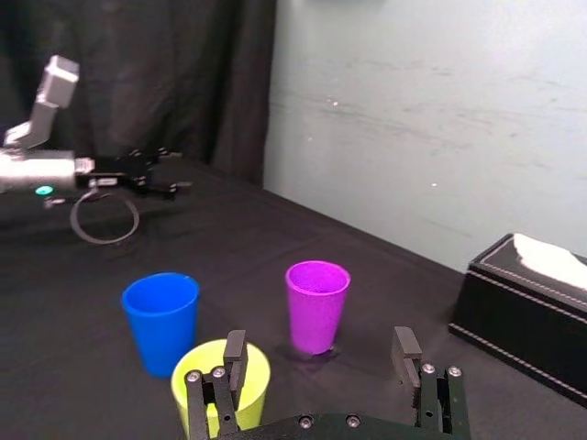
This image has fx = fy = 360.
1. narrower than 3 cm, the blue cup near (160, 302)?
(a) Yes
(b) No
(b)
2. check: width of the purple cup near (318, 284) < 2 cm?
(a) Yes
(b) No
(b)
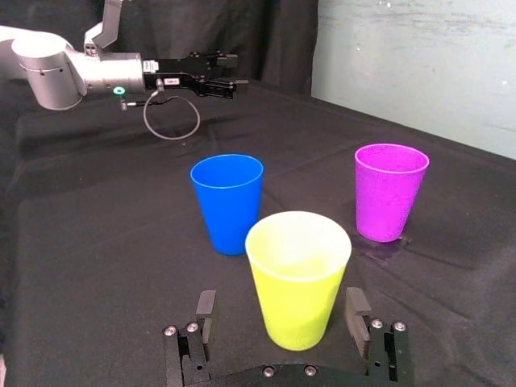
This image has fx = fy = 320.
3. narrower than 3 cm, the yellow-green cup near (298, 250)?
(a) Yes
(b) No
(b)
